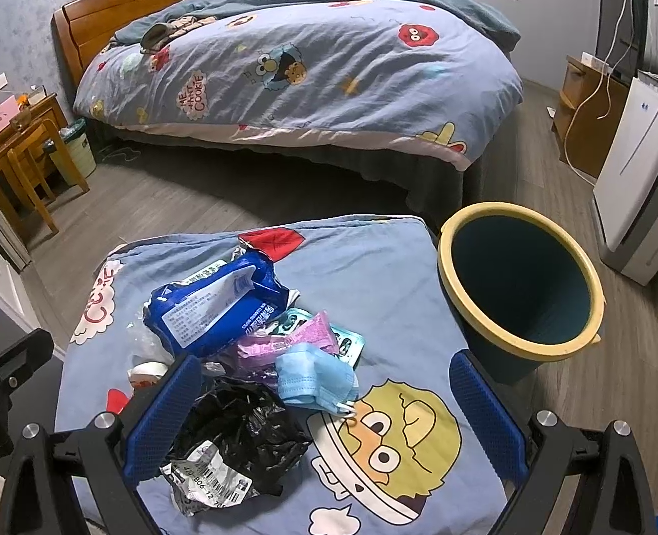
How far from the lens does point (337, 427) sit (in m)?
0.27

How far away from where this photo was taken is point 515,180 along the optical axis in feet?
3.09

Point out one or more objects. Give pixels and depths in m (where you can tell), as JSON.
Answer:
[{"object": "snack bag", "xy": [215, 306], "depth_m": 0.277}, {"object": "black bag", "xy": [250, 431], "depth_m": 0.217}, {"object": "purple wrapper", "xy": [295, 341]}, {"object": "bin", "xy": [522, 341], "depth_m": 0.276}, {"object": "blue face mask", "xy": [315, 376], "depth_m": 0.248}, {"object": "cushion", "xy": [380, 284], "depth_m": 0.373}]

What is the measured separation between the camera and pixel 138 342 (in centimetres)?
29.7

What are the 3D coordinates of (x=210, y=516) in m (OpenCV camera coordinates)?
(-0.110, 0.232, 0.200)

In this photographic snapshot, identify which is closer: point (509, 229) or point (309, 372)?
point (309, 372)

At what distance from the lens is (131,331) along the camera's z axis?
0.994ft

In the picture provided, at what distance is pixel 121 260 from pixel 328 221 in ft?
1.11

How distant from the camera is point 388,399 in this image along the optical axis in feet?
0.93

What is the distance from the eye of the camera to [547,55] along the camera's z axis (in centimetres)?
173.7

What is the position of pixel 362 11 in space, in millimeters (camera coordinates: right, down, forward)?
(76, -564, 500)

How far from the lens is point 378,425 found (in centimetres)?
26.6

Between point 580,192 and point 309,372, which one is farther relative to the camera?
point 580,192

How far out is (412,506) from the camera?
0.677ft

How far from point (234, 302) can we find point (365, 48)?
0.53m

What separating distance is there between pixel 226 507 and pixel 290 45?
0.80 meters

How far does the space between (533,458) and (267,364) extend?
264 mm

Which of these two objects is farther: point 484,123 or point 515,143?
point 515,143
